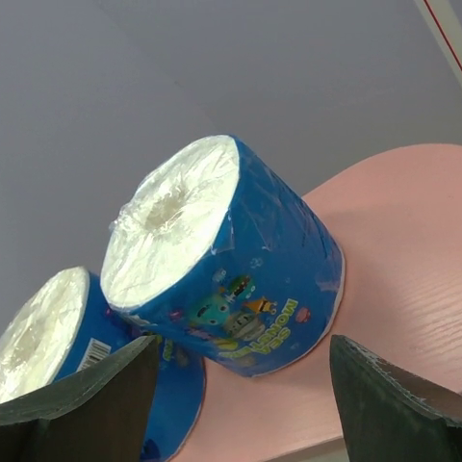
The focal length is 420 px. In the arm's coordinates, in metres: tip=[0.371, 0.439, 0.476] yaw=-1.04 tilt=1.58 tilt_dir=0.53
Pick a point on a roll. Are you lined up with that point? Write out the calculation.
Roll: at (223, 269)
Where the gripper would land, going straight down: (373, 427)
Offset right in the image ≈ -0.012 m
Offset up in the image ≈ 0.043 m
Image right, in the arm's axes = (cos(yaw), sin(yaw)) = (cos(-1.04), sin(-1.04)) = (0.506, -0.862)
Image up, in the arm's axes = (-sin(yaw), cos(yaw)) = (0.862, 0.506)
Move = offset right × image right + offset up × image up = -0.012 × (0.506, -0.862) + 0.043 × (0.862, 0.506) = (0.031, 0.032) m
Goal = tip + move = (0.371, 0.439) + (0.031, 0.032) = (0.402, 0.471) m
Distance to move = √(0.031² + 0.032²) = 0.045 m
Lined up (within 0.02 m)? 0.045 ≥ 0.02, so no
